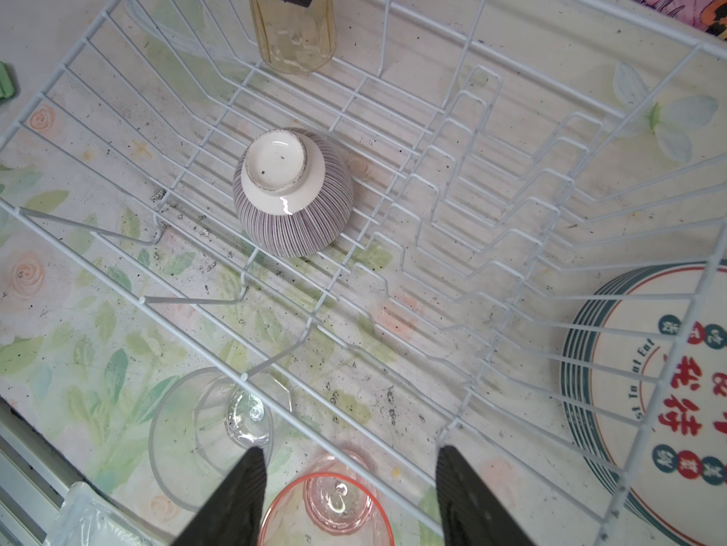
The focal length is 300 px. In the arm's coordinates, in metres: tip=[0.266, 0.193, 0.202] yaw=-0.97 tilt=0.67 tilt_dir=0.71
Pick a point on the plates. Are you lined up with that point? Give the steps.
Plates: pixel (620, 352)
Where the gripper would land if lowered straight down: (365, 390)
Error right in the image ≈ 0.206 m
Error up in the image ≈ 0.032 m
Image right, in the arm's axes = (cos(yaw), sin(yaw)) = (cos(-0.97), sin(-0.97)) = (0.565, -0.825)
Image up, in the arm's axes = (-sin(yaw), cos(yaw)) = (0.825, 0.565)
Move = error right * image right + error up * image up = 0.206 * (0.565, -0.825) + 0.032 * (0.825, 0.565) = (0.143, -0.152) m
New position = tip + move = (0.266, 0.193) + (0.143, -0.152) = (0.409, 0.041) m
Distance to move = sqrt(0.143^2 + (-0.152)^2) = 0.209 m
Lined up (within 0.02 m)? 0.209 >= 0.02, so no
